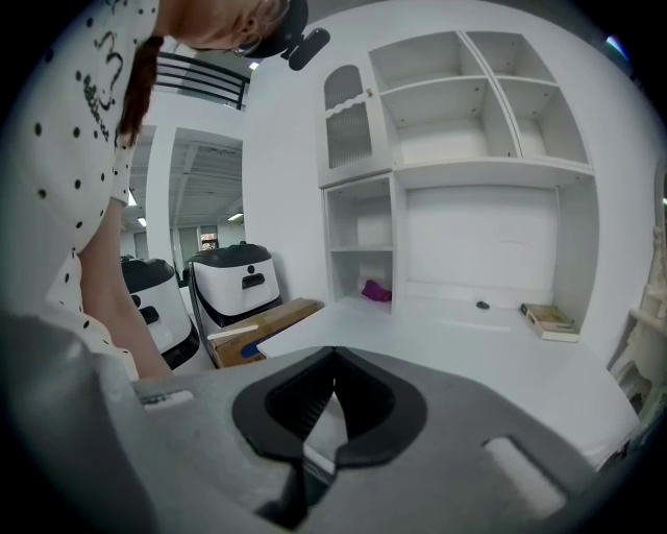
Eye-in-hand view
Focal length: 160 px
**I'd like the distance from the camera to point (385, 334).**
441 millimeters

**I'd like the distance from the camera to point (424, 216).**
612 millimeters

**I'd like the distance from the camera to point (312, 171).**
888 millimeters

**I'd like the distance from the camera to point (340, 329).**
490 millimeters

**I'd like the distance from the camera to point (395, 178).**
464 millimeters

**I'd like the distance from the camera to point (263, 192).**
1248 millimeters

